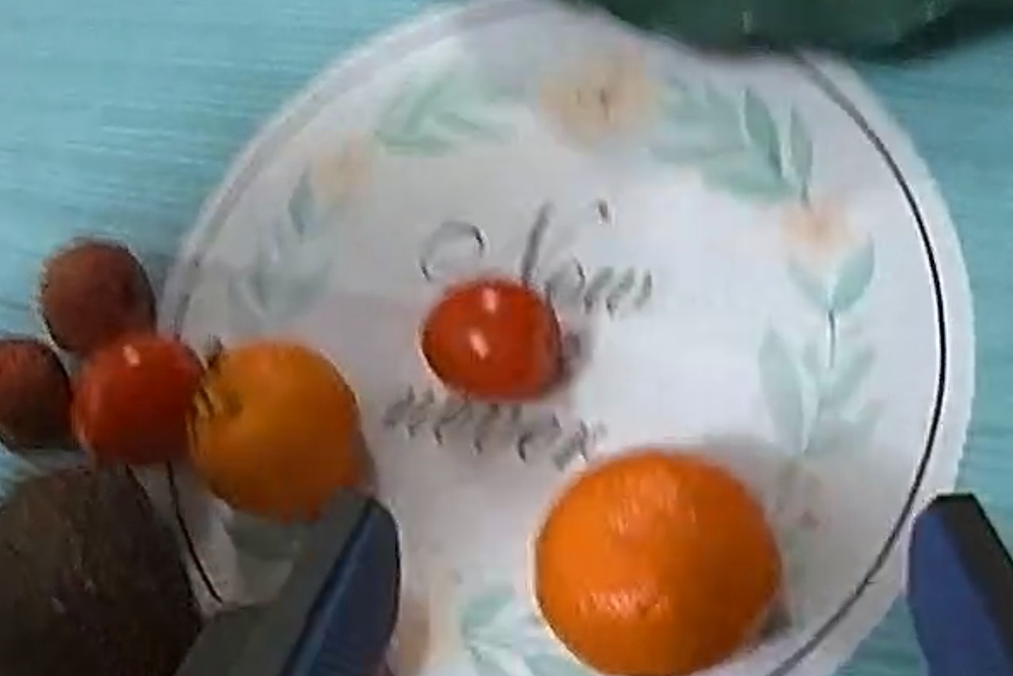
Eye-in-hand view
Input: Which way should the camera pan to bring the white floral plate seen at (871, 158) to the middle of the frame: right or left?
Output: Right.
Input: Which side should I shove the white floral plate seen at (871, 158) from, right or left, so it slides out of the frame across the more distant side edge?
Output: Right.
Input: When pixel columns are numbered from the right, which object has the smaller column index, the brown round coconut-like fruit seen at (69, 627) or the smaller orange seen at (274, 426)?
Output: The smaller orange.
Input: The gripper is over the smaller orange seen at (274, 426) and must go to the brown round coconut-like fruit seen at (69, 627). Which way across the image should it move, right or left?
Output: Left.
